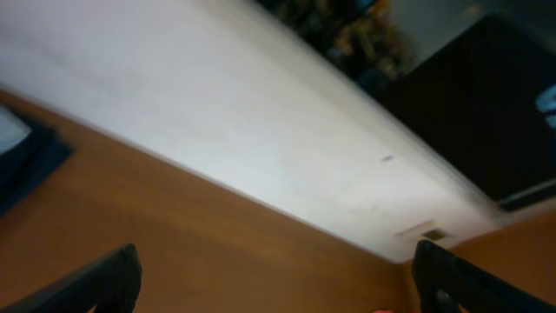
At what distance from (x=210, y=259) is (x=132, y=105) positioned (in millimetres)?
344

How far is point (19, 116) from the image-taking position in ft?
1.599

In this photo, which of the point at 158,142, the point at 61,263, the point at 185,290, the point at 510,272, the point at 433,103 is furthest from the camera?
the point at 510,272

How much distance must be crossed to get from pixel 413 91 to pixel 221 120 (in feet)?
1.471

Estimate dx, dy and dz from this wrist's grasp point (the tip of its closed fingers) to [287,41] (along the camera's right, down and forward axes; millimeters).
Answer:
(14, -217, 348)

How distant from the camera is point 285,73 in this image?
0.486 meters

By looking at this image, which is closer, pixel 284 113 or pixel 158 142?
pixel 284 113

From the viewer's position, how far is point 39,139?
448mm

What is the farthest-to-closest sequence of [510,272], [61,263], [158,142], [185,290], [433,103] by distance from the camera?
[510,272] → [433,103] → [158,142] → [185,290] → [61,263]

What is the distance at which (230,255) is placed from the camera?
2.026ft

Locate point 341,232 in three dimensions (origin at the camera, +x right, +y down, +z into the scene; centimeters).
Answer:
(19.6, 23.5, 88.4)

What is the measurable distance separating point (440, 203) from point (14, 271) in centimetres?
88.3

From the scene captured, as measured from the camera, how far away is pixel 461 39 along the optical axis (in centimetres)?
58.6

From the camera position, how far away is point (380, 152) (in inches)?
24.45

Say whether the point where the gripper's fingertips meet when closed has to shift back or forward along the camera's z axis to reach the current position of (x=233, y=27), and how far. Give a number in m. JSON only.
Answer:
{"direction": "forward", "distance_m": 0.336}

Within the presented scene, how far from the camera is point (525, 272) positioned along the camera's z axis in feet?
2.586

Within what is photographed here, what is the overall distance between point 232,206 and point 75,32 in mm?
455

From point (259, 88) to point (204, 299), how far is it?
0.409 m

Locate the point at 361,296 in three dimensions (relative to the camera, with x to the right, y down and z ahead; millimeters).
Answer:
(242, 409, 823)

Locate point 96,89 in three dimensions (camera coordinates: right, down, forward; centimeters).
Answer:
(-33.8, -12.5, 51.7)

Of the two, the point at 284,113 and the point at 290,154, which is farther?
the point at 290,154

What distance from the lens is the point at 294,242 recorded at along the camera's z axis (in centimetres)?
76.7

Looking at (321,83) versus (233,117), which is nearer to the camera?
(321,83)

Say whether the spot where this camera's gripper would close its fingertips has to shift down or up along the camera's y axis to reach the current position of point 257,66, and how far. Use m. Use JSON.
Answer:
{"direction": "up", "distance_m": 0.188}

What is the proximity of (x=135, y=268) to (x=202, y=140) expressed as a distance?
532mm

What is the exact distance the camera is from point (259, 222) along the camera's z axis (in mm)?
722

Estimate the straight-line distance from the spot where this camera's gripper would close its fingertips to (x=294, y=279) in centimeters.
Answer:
66.1
